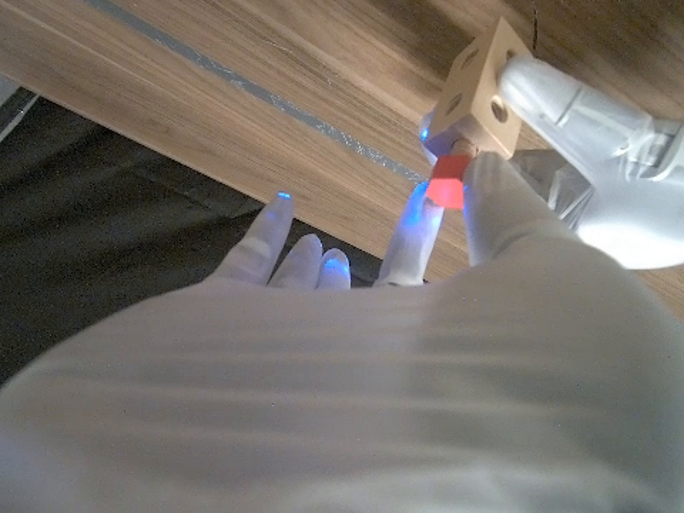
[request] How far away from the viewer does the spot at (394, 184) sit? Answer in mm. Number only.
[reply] 437
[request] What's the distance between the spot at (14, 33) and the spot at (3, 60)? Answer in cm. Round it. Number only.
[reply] 9
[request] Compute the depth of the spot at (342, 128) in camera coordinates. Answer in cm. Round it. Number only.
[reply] 38
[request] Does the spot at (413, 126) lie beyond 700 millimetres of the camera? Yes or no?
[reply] no
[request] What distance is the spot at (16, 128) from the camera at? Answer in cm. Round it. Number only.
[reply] 51
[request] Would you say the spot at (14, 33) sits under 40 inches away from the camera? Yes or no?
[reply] yes
